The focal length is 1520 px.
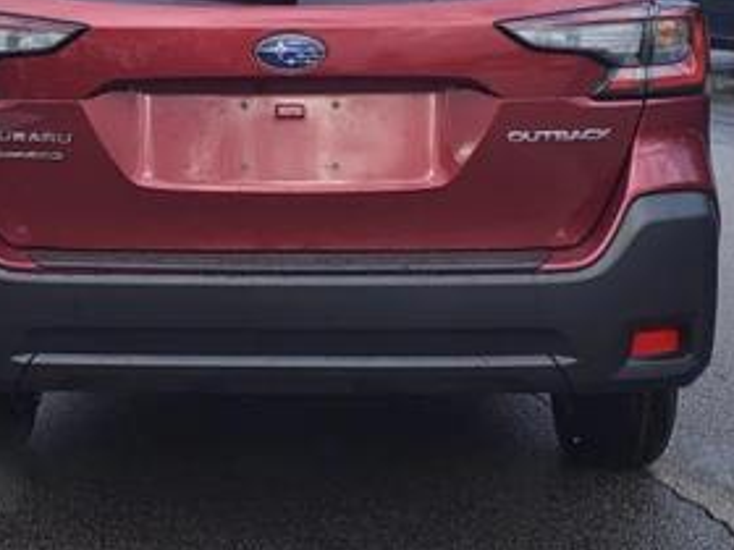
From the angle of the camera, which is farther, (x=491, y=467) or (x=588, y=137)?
(x=491, y=467)

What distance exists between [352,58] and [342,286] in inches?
19.1

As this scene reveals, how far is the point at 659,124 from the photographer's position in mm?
3388

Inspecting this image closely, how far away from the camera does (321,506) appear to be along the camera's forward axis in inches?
161

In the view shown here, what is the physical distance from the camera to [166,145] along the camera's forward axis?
10.7 feet

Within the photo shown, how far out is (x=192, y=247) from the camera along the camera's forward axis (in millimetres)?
3281

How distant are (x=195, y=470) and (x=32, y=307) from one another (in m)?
1.20

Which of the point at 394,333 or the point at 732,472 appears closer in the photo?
the point at 394,333

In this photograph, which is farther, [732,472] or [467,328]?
[732,472]

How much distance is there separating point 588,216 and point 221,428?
68.4 inches

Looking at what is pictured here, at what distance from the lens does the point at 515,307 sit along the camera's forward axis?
3.31 m

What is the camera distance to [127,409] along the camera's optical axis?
16.1 ft

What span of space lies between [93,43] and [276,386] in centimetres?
84

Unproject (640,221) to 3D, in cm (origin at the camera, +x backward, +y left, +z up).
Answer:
(-338, -59, 12)

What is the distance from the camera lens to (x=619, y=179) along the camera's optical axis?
3.37m

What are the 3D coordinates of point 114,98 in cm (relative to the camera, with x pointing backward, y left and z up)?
(-324, 55, 38)

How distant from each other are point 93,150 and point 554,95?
1.00m

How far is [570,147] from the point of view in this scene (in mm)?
3316

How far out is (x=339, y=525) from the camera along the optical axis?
398 centimetres

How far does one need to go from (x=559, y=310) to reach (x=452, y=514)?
0.94m

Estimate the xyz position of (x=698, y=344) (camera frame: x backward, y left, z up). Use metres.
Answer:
(-3.52, -0.74, -0.15)
